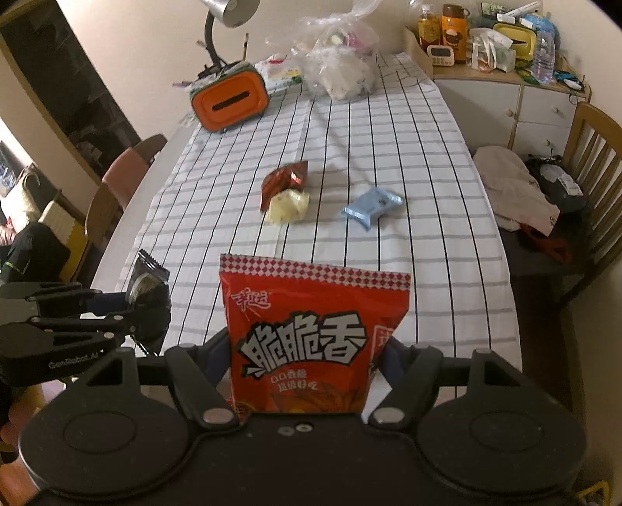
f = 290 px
Estimate depth: the spot at (445, 63). -> 59.7 cm.
Report the depth value at the spot at (251, 225). -> 48.1 cm.
For this image, is the spot at (525, 328) less than 41 cm away from the camera? -> No.
Say how far the spot at (445, 63) is from the spot at (525, 328). -> 74.9 cm.
How far back from the lens is the spot at (78, 208)? -> 160.7 cm.
